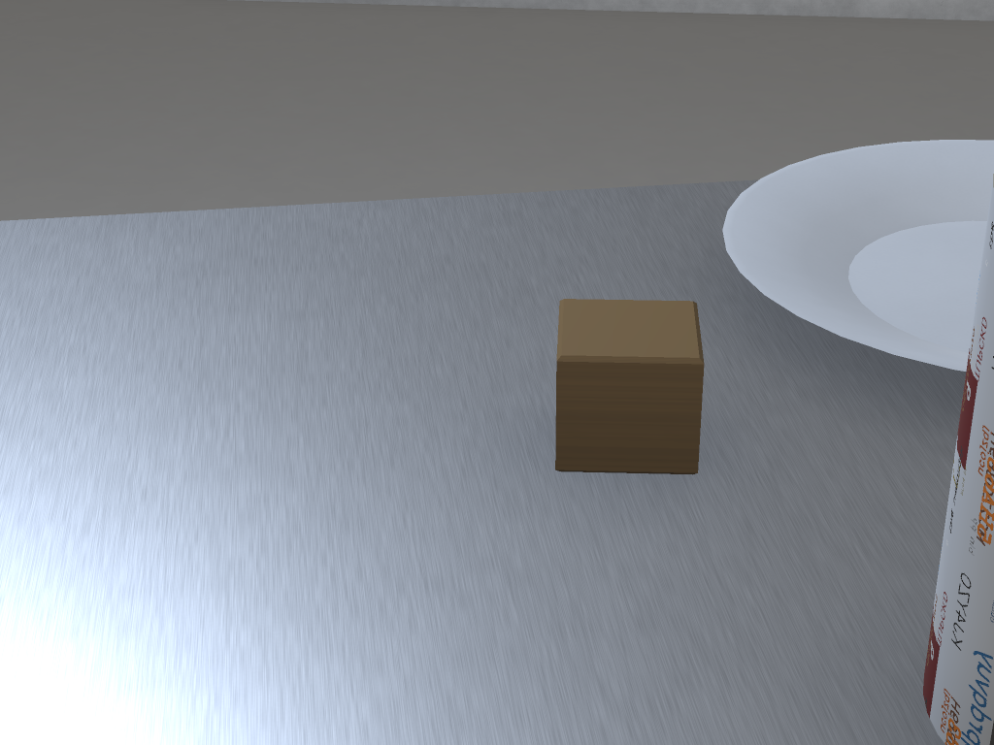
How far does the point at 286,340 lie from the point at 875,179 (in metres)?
0.228

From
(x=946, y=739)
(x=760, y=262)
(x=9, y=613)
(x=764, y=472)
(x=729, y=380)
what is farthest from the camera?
(x=760, y=262)

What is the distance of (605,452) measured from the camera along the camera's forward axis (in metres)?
0.454

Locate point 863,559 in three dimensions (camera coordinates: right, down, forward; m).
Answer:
(0.092, 0.047, 0.421)

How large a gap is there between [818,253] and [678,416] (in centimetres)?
14.4

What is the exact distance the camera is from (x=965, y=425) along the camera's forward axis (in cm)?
32.9

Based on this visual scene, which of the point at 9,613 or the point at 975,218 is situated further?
the point at 975,218

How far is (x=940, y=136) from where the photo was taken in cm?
312.6

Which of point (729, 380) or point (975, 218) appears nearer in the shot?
point (729, 380)

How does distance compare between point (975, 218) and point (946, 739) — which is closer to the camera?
point (946, 739)

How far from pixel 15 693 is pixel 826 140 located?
2871 millimetres

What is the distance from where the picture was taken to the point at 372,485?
454mm

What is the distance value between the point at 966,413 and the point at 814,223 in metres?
0.264

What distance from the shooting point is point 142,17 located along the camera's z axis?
386.2 cm

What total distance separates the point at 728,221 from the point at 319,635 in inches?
9.29

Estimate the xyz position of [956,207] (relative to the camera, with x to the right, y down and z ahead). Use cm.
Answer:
(16.6, -6.0, 60.8)

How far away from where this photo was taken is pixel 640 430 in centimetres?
45.1

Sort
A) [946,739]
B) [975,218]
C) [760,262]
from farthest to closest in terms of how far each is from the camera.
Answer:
[975,218] > [760,262] > [946,739]

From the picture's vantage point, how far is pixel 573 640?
0.392 m

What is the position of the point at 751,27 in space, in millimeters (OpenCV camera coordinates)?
(569, -770, 3760)

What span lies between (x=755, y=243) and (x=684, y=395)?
12.6 centimetres

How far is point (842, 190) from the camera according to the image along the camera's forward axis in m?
0.605

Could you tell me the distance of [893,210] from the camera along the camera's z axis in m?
0.603
